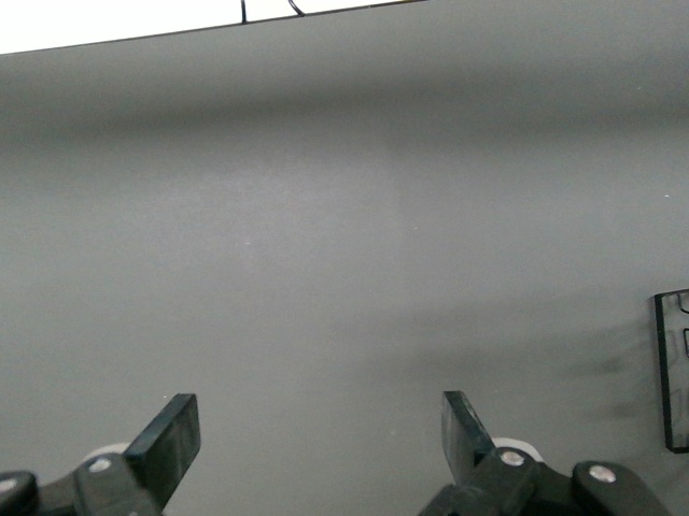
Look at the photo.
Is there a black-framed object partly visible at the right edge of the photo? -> Yes, a black-framed object is partly visible at the right edge.
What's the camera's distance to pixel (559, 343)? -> ~580 millimetres
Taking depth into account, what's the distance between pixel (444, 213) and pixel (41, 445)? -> ~667 millimetres
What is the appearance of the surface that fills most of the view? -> A plain, smooth grey surface
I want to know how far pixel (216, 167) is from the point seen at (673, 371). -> ~695 millimetres
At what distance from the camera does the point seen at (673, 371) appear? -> ~578 millimetres
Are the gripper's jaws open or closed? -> Open
